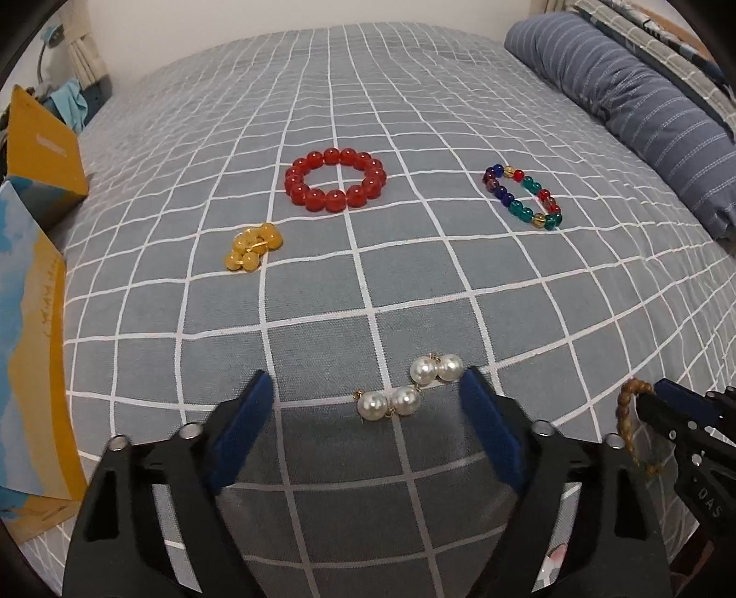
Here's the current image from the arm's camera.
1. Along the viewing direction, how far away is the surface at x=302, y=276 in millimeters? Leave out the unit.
138
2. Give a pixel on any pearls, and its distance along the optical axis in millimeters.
x=411, y=389, 108 millimeters
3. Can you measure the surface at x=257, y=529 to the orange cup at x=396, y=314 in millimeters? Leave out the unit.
No orange cup visible.
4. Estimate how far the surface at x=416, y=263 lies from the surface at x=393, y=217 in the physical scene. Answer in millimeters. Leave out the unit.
38
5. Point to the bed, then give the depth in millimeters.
x=414, y=285, 134 millimeters
